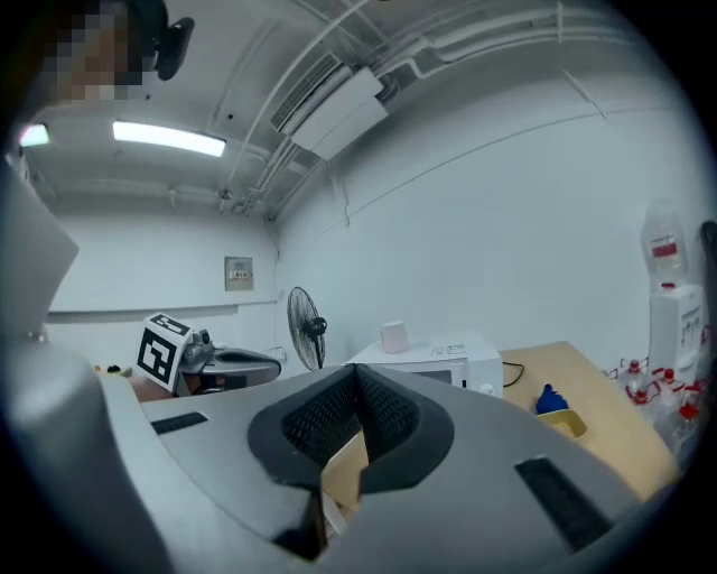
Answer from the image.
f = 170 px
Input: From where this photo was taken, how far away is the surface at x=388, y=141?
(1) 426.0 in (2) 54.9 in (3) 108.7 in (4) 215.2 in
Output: (2)
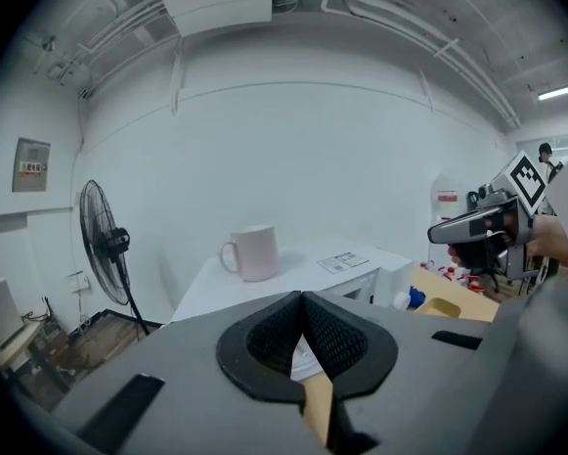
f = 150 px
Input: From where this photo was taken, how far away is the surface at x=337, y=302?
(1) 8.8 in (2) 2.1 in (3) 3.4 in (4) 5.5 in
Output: (3)
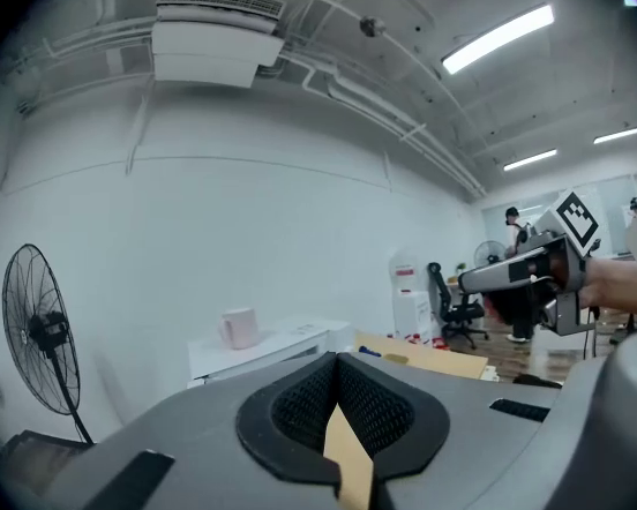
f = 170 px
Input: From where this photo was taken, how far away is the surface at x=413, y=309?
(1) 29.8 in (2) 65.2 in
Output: (2)
